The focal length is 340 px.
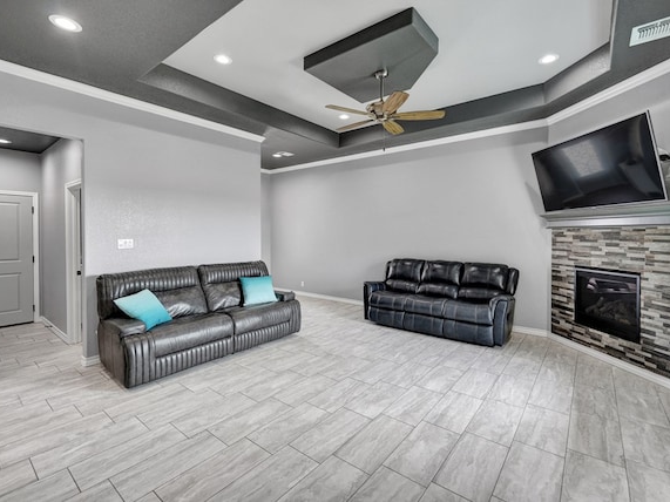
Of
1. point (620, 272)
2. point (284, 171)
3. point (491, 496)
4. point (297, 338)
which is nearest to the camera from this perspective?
point (491, 496)

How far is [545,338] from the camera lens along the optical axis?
4.55 meters

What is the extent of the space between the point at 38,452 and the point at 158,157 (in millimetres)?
3221

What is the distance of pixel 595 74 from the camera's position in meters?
3.27

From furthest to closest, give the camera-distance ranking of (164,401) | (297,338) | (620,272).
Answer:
(297,338) > (620,272) > (164,401)

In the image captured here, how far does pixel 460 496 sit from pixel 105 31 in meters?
4.01

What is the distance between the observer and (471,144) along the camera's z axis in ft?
17.0

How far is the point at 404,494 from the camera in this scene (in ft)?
6.00

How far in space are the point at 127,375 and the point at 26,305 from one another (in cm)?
393

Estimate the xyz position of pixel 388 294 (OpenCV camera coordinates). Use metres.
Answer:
(0.82, 0.67, 5.09)

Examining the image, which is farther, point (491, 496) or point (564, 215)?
point (564, 215)

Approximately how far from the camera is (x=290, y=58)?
3447 mm

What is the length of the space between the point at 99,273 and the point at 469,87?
15.8 ft

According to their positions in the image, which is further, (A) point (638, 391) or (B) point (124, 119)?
(B) point (124, 119)

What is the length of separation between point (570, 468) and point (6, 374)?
195 inches

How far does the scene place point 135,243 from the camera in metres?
4.09

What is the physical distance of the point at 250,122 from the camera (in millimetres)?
4662

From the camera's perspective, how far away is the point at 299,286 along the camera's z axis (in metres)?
7.79

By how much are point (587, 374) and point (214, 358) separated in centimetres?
388

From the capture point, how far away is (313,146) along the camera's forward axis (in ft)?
19.3

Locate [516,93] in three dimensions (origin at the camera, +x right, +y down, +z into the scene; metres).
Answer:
(2.27, -1.97, 4.13)

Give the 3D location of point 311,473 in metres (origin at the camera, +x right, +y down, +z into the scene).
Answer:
(-0.14, 1.32, 2.00)

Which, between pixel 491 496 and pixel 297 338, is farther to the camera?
pixel 297 338
